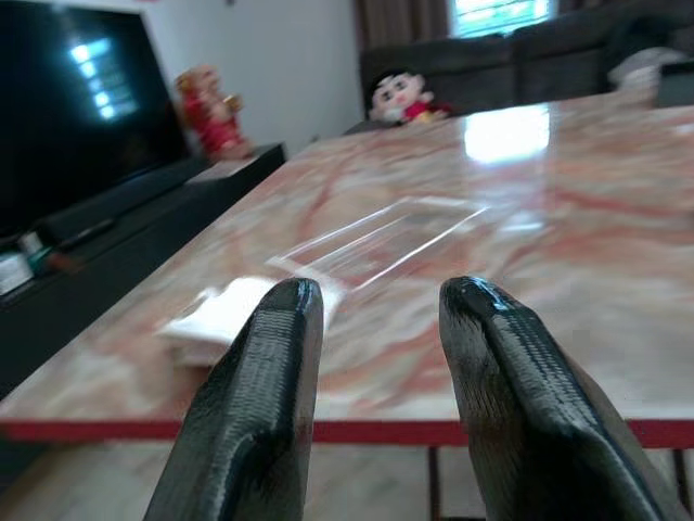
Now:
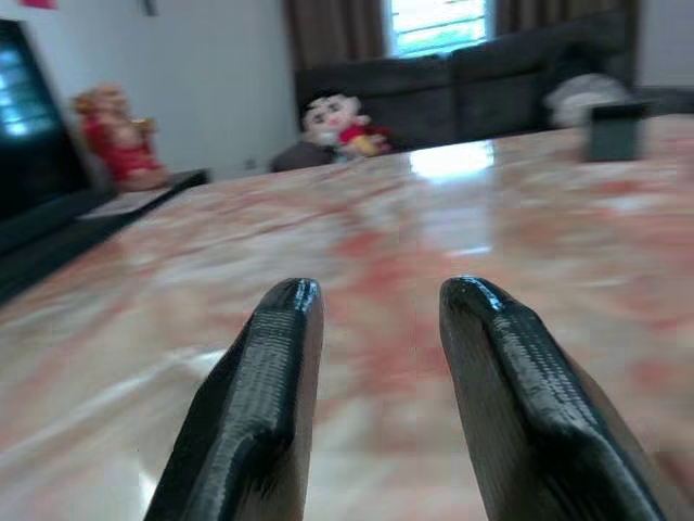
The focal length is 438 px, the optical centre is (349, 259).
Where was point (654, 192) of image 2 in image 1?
out of view
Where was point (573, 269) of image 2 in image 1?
[649, 163]
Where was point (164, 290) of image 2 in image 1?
[346, 192]
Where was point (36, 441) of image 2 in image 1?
[328, 245]
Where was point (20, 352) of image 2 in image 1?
[268, 223]
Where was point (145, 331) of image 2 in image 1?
[352, 208]
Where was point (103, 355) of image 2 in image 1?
[333, 218]
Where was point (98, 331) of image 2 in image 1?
[316, 211]
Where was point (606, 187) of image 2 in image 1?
[673, 122]
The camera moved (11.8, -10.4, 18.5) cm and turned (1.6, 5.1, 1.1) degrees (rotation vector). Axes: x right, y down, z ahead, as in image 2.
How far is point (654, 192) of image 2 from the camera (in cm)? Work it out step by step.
In image 1: out of view, so can't triangulate
Depth by eye ≈ 43.0 cm
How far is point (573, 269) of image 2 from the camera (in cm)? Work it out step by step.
In image 1: (649, 163)
Lens distortion: small
Corrected for the turn = (649, 163) rotated by (-1.6, -5.1, -1.1) degrees = (592, 175)
Parallax in y = 175 - 269 = -94 px
Pixels from centre = 175 - 259 = -84 px
Depth = (focal length * move down - pixels from centre * move ahead) / parallax = (438 * (-10.4) - (-84) * 18.5) / (-94) = (-4555.2 - (-1554)) / (-94) = -3001.2 / (-94) = 31.9 cm
